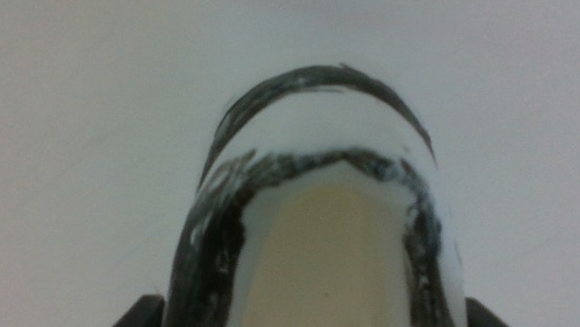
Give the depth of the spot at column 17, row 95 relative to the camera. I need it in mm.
approx. 202 millimetres
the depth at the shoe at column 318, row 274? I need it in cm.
approx. 10.0 centimetres
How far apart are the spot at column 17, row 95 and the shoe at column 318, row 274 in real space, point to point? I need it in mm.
approx. 145 millimetres
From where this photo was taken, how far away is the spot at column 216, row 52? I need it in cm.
approx. 19.8 centimetres
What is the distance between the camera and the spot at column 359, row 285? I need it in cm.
approx. 10.1 centimetres
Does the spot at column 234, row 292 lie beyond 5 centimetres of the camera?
yes
